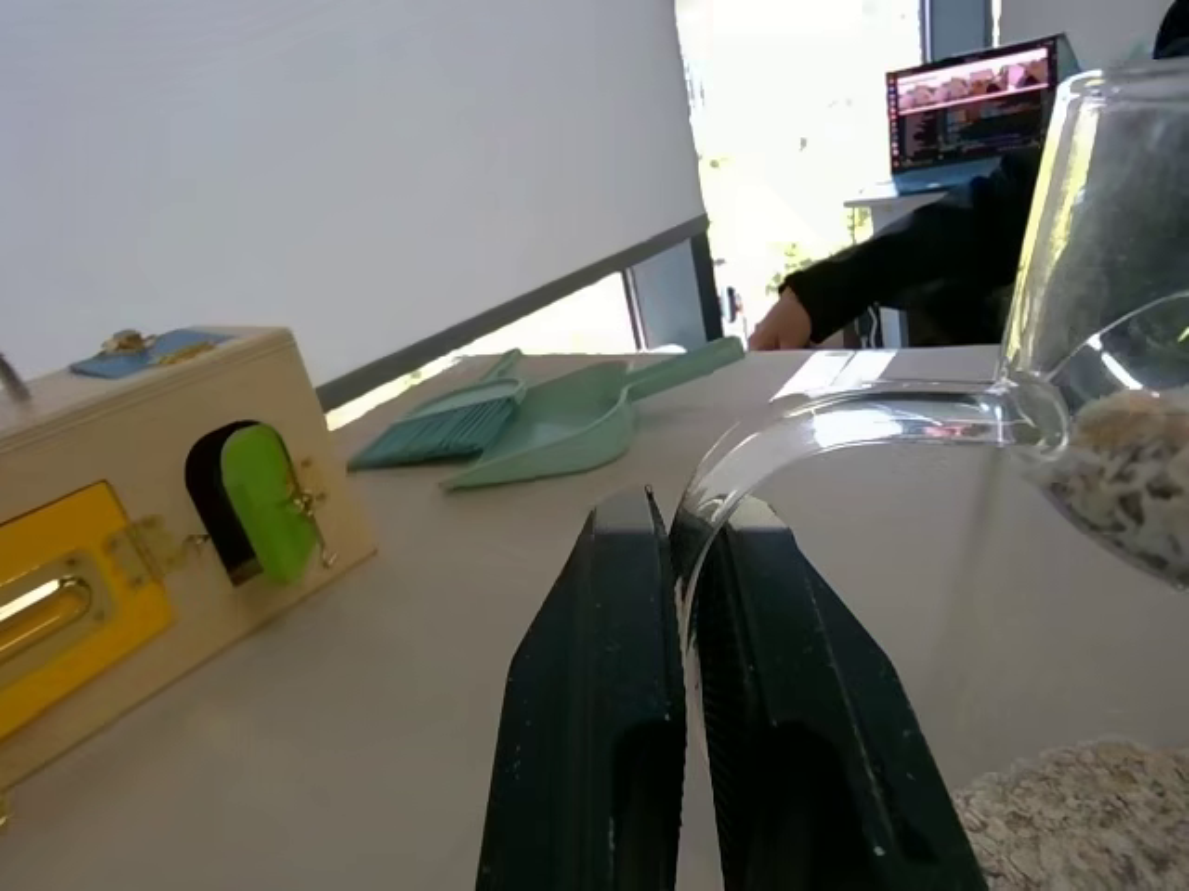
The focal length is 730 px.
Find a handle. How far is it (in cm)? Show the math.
Location: (645, 381)
Edges: (629, 387), (741, 347)
Span in pixels = sqrt((741 - 629)^2 + (387 - 347)^2) = 119 px
Actual span: about 7.6 cm
Distance = focal length * actual span / span in pixels = 730 * 7.6 / 119 = 46.6 cm
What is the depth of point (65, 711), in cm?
29.0
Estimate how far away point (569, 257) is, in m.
1.091
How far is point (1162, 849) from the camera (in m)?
0.163
